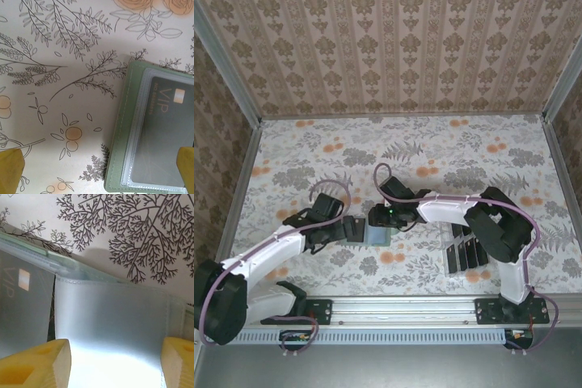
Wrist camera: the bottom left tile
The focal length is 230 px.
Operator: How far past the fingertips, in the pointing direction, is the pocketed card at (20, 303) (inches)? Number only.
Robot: 1.7
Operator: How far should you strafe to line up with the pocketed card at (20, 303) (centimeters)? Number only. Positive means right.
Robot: -5.7
